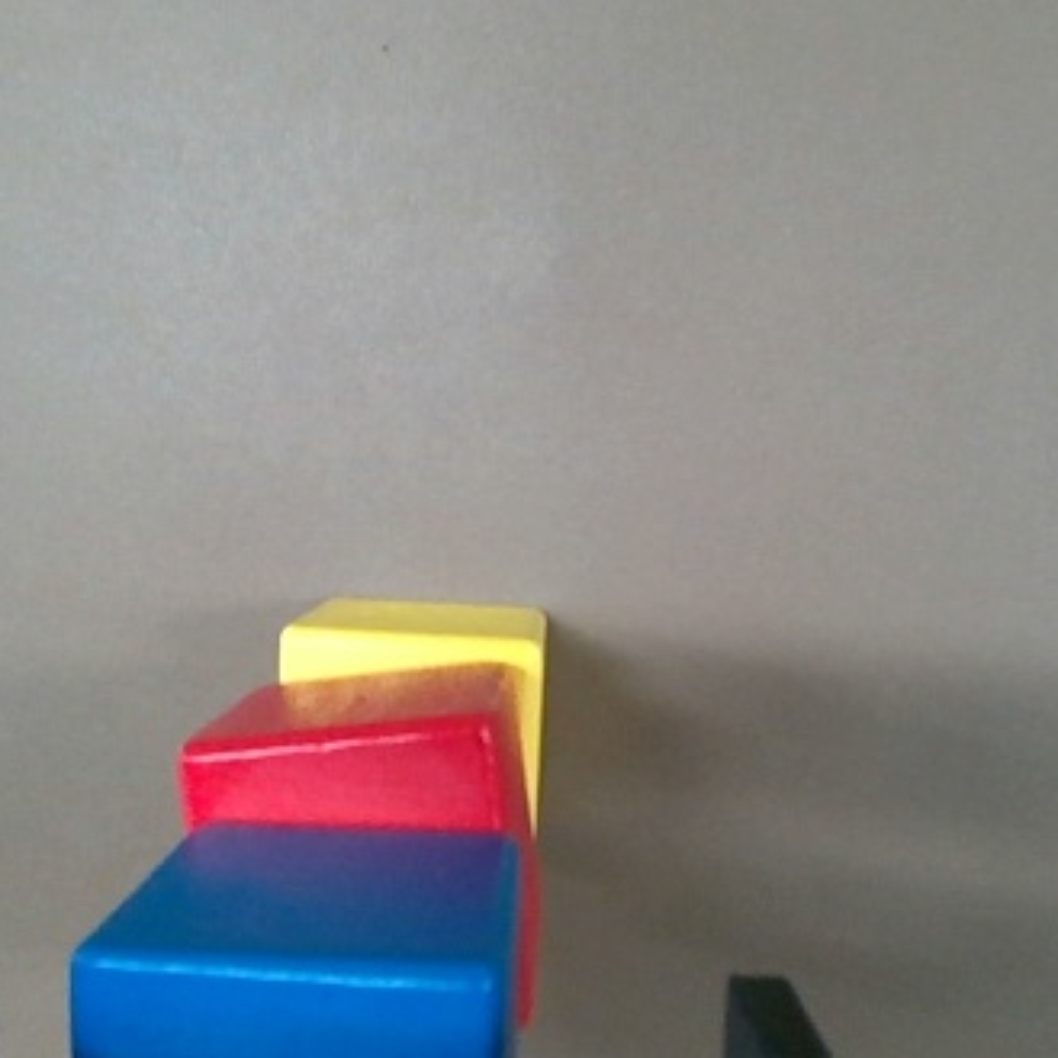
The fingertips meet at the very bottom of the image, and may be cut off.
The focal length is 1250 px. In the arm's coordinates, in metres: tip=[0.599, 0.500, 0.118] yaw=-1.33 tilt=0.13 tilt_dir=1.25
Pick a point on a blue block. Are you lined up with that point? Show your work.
Blue block: pixel (294, 1001)
Where the gripper would land: (373, 1007)
Error right in the image ≈ -0.005 m
Error up in the image ≈ 0.010 m
Image right, in the arm's axes = (cos(yaw), sin(yaw)) = (cos(-1.33), sin(-1.33)) = (0.238, -0.971)
Image up, in the arm's axes = (-sin(yaw), cos(yaw)) = (0.971, 0.238)
Move = error right × image right + error up × image up = -0.005 × (0.238, -0.971) + 0.010 × (0.971, 0.238) = (0.009, 0.007) m
Target = tip + move = (0.599, 0.500) + (0.009, 0.007) = (0.608, 0.507) m
Distance to move = √(0.009² + 0.007²) = 0.011 m
Lined up (within 0.02 m)? 0.011 < 0.02, so yes
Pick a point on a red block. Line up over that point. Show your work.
Red block: pixel (377, 750)
Where the gripper would land: (373, 1007)
Error right in the image ≈ -0.003 m
Error up in the image ≈ 0.030 m
Image right, in the arm's axes = (cos(yaw), sin(yaw)) = (cos(-1.33), sin(-1.33)) = (0.238, -0.971)
Image up, in the arm's axes = (-sin(yaw), cos(yaw)) = (0.971, 0.238)
Move = error right × image right + error up × image up = -0.003 × (0.238, -0.971) + 0.030 × (0.971, 0.238) = (0.028, 0.010) m
Target = tip + move = (0.599, 0.500) + (0.028, 0.010) = (0.627, 0.510) m
Distance to move = √(0.028² + 0.010²) = 0.030 m
Lined up before the move (within 0.02 m)? 0.030 ≥ 0.02, so no
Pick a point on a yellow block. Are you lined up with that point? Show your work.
Yellow block: pixel (352, 638)
Where the gripper would land: (373, 1007)
Error right in the image ≈ -0.015 m
Error up in the image ≈ 0.041 m
Image right, in the arm's axes = (cos(yaw), sin(yaw)) = (cos(-1.33), sin(-1.33)) = (0.238, -0.971)
Image up, in the arm's axes = (-sin(yaw), cos(yaw)) = (0.971, 0.238)
Move = error right × image right + error up × image up = -0.015 × (0.238, -0.971) + 0.041 × (0.971, 0.238) = (0.036, 0.024) m
Target = tip + move = (0.599, 0.500) + (0.036, 0.024) = (0.635, 0.524) m
Distance to move = √(0.036² + 0.024²) = 0.043 m
Lined up (within 0.02 m)? 0.043 ≥ 0.02, so no
